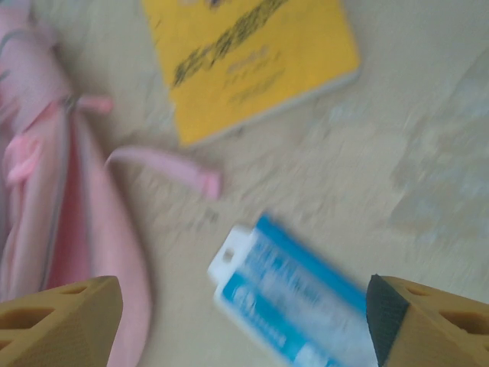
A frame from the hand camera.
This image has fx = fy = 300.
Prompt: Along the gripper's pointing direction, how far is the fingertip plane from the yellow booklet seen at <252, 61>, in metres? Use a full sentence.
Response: The fingertips would come level with the yellow booklet seen at <252, 61> after a forward move of 0.158 meters.

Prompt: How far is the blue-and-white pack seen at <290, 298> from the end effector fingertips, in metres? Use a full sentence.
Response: The blue-and-white pack seen at <290, 298> is located 0.134 meters from the end effector's fingertips.

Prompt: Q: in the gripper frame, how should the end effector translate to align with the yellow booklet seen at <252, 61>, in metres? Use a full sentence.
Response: To center the yellow booklet seen at <252, 61> on the tool axis, the gripper moves 0.004 meters right and 0.053 meters up.

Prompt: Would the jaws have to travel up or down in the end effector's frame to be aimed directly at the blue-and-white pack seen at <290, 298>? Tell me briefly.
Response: It's down in the gripper's frame.

